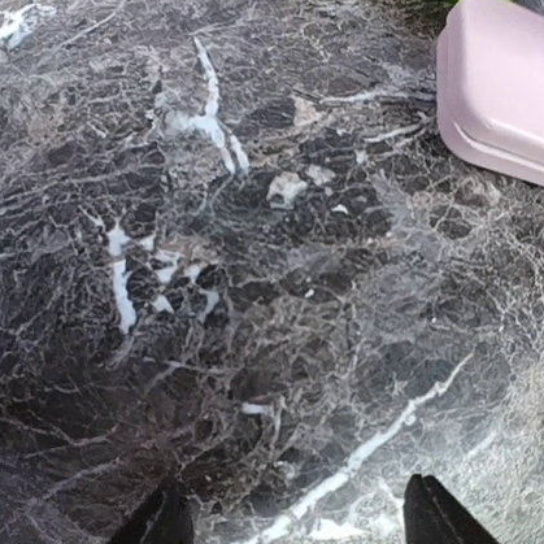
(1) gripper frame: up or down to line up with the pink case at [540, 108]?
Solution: Up.
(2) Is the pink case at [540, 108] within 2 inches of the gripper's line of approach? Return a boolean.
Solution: False
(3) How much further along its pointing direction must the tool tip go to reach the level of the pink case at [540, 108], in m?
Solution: 0.095 meters.
